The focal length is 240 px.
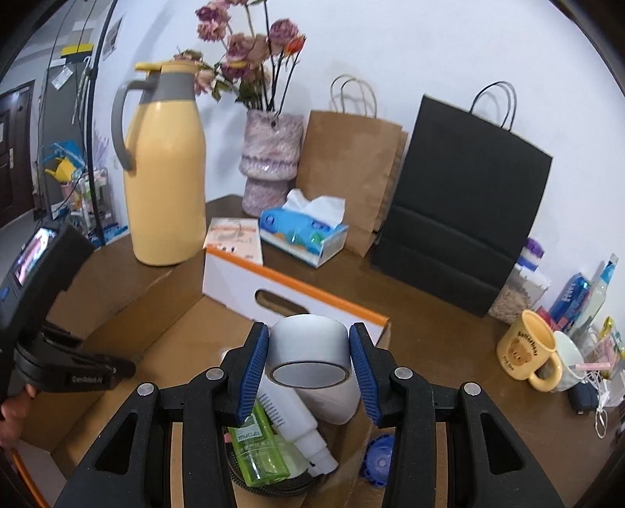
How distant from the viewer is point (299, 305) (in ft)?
0.84

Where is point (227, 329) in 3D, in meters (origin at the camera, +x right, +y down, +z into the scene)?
(-0.093, 0.074, 0.261)

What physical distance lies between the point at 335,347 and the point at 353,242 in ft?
1.24

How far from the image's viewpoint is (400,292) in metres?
0.39

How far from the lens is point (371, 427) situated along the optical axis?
4.99 inches

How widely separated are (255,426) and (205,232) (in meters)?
0.33

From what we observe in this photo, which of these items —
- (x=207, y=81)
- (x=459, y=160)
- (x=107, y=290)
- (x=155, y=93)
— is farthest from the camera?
(x=207, y=81)

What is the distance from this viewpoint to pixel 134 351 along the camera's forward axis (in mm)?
190

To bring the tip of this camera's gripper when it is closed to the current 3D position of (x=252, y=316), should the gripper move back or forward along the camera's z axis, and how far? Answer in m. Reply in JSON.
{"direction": "forward", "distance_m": 0.148}

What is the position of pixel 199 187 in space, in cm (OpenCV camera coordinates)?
(-16.6, -11.9, 32.7)

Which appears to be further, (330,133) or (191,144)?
(330,133)

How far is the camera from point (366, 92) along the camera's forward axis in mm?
391

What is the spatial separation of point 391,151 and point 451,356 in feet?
1.16

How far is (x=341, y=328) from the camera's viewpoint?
0.364ft

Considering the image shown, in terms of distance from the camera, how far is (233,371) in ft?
0.25

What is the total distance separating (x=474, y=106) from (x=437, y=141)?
16.3cm

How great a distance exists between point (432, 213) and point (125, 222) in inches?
63.51

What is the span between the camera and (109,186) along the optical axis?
115.5cm

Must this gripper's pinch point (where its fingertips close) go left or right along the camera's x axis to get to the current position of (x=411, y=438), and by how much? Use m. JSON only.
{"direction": "right", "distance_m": 0.025}

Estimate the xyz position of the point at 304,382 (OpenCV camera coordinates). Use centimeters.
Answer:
(-0.2, 6.0, 11.4)

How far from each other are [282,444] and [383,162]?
0.43m

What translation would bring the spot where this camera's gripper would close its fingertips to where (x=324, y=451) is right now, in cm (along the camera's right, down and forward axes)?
(1.0, 9.9, 0.7)

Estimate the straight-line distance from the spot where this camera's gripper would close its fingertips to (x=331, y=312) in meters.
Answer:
0.11

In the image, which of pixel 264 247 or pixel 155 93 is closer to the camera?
pixel 155 93

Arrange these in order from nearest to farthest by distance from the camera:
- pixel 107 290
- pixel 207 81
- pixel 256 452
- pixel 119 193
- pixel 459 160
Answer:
pixel 256 452 → pixel 107 290 → pixel 459 160 → pixel 207 81 → pixel 119 193

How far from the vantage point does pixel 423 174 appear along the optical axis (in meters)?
0.33
